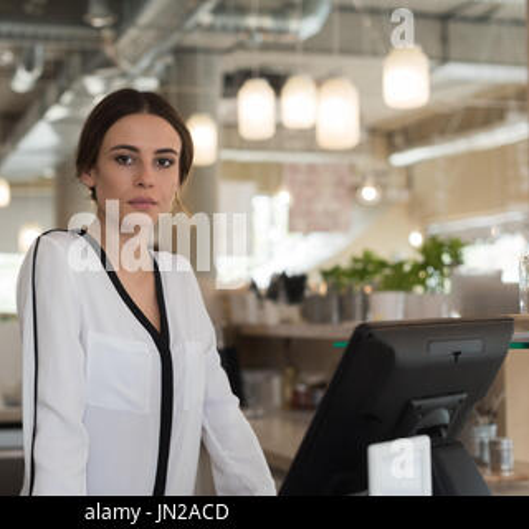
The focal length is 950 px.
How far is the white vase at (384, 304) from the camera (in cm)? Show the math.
Edges: (368, 306), (405, 306)
Physical size ≈ 13.5 cm
Size in the image = 405 - 368 = 37 px
Distance = focal length * physical size / size in the image = 950 * 13.5 / 37 = 346.6 cm
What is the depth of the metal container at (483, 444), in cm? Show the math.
Edges: (486, 423), (484, 466)
Physical size ≈ 11.8 cm
Size in the image = sqrt((486 - 484)^2 + (466 - 423)^2) = 43 px
Distance = focal length * physical size / size in the image = 950 * 11.8 / 43 = 260.7 cm
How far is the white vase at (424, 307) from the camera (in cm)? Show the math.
Edges: (405, 306), (449, 306)
Physical size ≈ 15.8 cm
Size in the image = 449 - 405 = 44 px
Distance = focal length * physical size / size in the image = 950 * 15.8 / 44 = 341.1 cm
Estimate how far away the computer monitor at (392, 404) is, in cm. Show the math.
Edges: (279, 490), (488, 490)
Physical size ≈ 25.7 cm
Size in the image = 488 - 279 = 209 px
Distance = focal length * physical size / size in the image = 950 * 25.7 / 209 = 116.8 cm
